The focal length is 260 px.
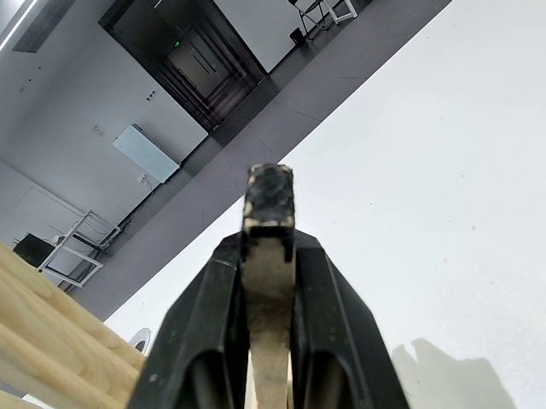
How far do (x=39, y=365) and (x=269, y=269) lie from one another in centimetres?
9.3

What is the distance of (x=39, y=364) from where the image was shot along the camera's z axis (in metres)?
0.089

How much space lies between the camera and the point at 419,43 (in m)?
0.309

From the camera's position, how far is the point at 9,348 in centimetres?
8.4

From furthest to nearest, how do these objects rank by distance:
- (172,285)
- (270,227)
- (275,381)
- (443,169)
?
(172,285) > (443,169) > (275,381) > (270,227)

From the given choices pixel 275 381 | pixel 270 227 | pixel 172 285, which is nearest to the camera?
pixel 270 227

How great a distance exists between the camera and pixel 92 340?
4.38 inches

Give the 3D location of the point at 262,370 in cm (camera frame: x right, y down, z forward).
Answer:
(-0.3, 4.8, 8.3)

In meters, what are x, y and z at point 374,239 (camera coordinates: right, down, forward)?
(0.072, 0.014, 0.180)

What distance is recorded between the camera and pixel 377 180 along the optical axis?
215 millimetres

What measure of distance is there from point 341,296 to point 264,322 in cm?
2.3

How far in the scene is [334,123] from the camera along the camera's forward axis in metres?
0.328

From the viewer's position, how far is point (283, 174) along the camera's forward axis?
71mm

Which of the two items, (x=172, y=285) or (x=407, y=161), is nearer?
(x=407, y=161)

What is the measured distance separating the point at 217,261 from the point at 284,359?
3.7cm

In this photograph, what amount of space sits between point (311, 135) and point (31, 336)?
0.334 meters

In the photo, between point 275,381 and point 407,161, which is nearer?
point 275,381

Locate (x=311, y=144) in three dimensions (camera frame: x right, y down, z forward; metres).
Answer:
(0.052, -0.097, 0.333)

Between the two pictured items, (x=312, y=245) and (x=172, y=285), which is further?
(x=172, y=285)

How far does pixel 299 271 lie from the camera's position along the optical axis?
0.068 metres

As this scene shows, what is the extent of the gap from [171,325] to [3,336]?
0.242ft

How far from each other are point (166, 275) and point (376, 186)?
314 mm

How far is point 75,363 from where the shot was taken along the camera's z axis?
101 millimetres
